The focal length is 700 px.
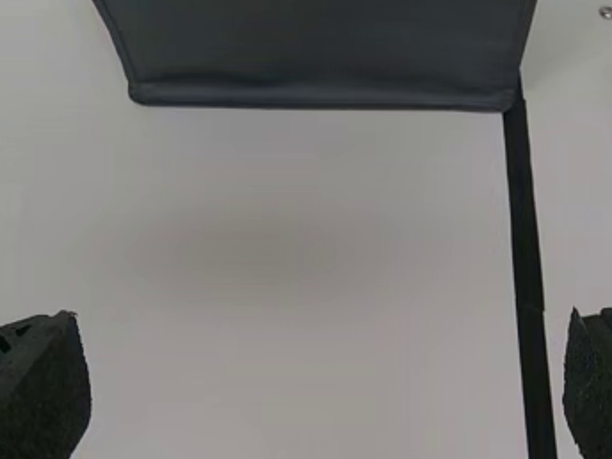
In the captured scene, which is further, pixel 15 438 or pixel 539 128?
pixel 539 128

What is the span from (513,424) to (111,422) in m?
0.251

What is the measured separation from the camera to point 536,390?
1.405 feet

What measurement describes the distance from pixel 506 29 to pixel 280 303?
0.242 metres

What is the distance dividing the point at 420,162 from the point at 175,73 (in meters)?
0.195

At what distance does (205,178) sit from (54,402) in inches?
16.89

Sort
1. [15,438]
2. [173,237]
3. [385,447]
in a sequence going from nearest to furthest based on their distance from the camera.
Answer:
[15,438] < [385,447] < [173,237]

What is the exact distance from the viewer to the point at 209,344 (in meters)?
0.462

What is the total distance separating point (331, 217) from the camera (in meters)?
0.503

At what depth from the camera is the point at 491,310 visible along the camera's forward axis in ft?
1.502

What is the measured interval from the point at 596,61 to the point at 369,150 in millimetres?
206

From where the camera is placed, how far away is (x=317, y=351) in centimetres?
45.4

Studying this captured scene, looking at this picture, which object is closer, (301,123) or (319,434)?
(319,434)

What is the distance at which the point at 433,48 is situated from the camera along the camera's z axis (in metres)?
0.500

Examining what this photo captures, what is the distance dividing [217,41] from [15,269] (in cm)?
21.2

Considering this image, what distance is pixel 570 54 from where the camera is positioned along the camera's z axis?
1.849ft

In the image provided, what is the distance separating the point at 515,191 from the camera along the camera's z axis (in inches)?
19.79

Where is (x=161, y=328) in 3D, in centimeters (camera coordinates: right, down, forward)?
(-9.5, 6.6, 47.1)

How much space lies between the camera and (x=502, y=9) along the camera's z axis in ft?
1.522

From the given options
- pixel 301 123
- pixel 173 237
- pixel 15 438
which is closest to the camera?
pixel 15 438

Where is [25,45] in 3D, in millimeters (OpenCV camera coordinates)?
(-226, -149, 605)

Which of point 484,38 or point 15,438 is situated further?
point 484,38

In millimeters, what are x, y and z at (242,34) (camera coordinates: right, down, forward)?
(-43, -134, 503)
